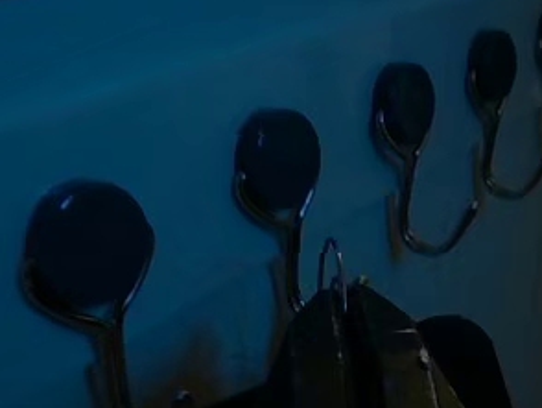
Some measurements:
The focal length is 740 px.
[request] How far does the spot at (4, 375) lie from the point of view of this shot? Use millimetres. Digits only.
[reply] 113
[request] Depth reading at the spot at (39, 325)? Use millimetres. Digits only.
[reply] 116
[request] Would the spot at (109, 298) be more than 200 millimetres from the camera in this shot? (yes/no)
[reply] No
